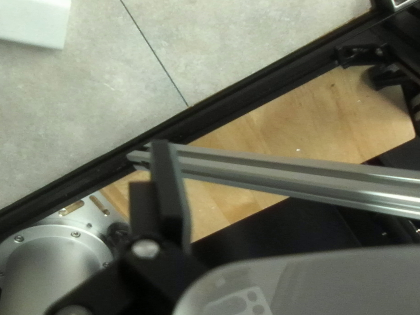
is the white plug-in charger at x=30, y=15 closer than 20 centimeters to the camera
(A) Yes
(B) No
B
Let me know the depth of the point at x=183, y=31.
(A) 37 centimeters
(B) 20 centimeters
A
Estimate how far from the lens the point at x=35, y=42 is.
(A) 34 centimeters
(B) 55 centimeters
A
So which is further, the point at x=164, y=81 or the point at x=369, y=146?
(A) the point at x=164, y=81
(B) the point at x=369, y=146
B
